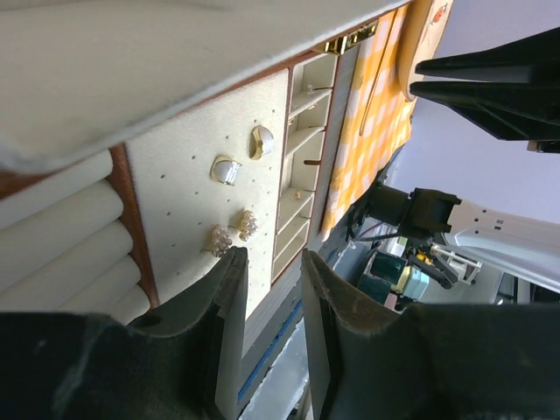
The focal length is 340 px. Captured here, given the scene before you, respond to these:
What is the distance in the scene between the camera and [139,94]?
0.140 ft

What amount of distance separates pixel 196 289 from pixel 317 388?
0.04 meters

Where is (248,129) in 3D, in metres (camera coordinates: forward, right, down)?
(0.139, -0.013, -0.033)

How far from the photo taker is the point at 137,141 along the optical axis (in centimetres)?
9.2

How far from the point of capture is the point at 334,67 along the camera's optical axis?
0.647 ft

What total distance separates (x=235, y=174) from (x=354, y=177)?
0.33 metres

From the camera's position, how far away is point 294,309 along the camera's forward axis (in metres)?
0.45

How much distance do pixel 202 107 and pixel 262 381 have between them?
392 millimetres

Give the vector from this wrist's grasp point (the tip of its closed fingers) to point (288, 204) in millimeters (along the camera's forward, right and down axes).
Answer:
(92, 9, -24)

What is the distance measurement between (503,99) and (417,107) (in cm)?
63.9

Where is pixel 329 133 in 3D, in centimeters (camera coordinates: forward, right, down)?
(30.4, 4.3, -6.9)

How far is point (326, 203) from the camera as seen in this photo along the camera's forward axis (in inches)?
15.33

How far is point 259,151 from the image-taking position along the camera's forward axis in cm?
14.7

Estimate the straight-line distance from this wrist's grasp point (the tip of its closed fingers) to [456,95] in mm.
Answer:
154

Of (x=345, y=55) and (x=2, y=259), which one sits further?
(x=345, y=55)

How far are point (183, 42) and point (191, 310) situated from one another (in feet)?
0.18

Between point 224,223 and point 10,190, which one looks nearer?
point 10,190

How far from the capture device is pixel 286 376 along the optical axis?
57.1 centimetres

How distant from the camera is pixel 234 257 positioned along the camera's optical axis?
0.413ft

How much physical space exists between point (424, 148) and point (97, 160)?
85.0 cm

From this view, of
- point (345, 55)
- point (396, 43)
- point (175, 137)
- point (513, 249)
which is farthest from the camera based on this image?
point (513, 249)

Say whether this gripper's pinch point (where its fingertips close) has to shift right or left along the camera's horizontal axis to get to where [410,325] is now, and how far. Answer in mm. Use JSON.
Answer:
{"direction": "right", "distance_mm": 17}

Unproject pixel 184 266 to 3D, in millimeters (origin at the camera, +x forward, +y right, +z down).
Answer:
(134, -38, 21)

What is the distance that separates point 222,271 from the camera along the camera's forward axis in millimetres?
110

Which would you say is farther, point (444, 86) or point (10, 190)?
point (444, 86)

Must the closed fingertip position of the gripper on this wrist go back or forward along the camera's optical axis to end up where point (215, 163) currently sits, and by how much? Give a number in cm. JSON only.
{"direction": "back", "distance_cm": 2.3}

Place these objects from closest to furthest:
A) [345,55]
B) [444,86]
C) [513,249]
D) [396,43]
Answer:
[444,86], [345,55], [396,43], [513,249]
